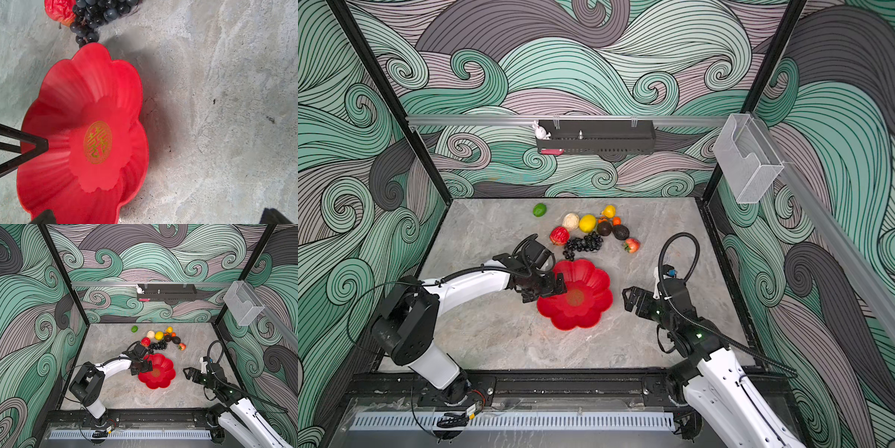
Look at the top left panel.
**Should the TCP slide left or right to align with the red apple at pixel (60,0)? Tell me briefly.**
Left, judging by the image.

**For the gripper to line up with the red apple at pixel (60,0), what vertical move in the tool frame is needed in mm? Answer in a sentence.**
Nudge it 76 mm up.

